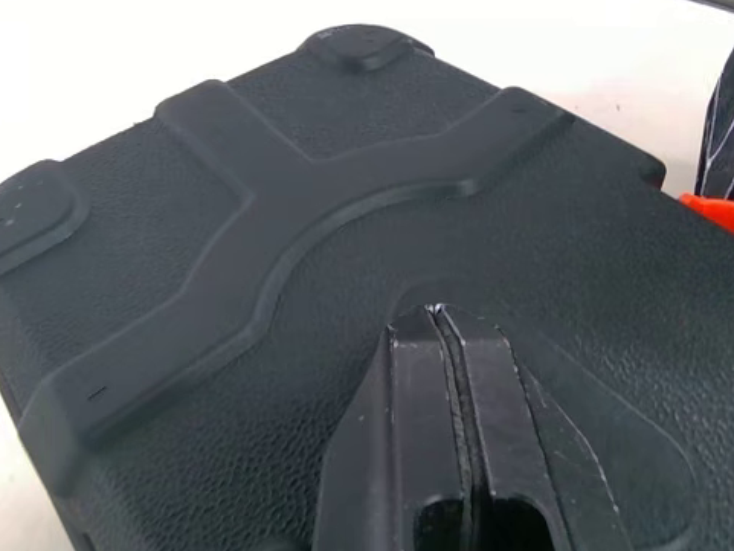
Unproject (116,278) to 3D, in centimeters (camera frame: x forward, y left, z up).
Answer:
(12.1, 5.0, -0.1)

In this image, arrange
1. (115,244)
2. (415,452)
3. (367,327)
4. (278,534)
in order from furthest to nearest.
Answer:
(115,244), (367,327), (278,534), (415,452)

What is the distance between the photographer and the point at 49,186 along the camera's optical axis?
0.140m

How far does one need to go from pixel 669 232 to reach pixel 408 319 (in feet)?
0.199

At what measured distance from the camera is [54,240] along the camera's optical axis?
129mm

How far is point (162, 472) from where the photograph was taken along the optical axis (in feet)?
0.303

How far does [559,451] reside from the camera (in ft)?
0.210

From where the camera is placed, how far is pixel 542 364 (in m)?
0.098

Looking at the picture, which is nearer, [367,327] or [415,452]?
[415,452]

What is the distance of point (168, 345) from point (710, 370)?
0.092 meters

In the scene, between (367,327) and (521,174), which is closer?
(367,327)

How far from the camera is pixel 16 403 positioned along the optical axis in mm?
119

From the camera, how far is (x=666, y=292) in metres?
0.109

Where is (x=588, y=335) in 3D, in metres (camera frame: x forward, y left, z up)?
(0.102, -0.038, -0.010)

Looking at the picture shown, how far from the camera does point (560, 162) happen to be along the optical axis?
13.2 centimetres

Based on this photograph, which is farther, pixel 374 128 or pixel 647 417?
pixel 374 128

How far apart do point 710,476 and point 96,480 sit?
92 millimetres

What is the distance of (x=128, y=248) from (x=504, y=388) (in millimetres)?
88

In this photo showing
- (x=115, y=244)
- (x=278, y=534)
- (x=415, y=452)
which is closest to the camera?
(x=415, y=452)

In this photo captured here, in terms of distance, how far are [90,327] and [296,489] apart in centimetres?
5.3

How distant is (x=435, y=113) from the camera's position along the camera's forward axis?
146 millimetres

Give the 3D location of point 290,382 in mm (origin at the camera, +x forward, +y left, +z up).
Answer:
(100, 13, -18)

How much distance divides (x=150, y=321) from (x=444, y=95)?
0.090 m
